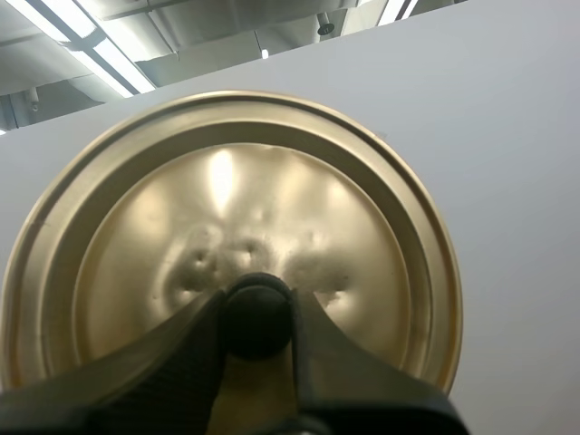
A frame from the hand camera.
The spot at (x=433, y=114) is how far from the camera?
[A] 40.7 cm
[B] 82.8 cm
[A]
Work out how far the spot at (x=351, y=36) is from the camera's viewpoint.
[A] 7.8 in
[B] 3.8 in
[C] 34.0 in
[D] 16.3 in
[D]
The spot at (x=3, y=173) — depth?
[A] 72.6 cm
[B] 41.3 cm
[B]
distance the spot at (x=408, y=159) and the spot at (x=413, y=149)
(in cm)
1.5 cm
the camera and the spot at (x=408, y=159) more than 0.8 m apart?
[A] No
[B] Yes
[A]
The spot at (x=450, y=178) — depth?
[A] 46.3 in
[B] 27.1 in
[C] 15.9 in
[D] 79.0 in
[C]
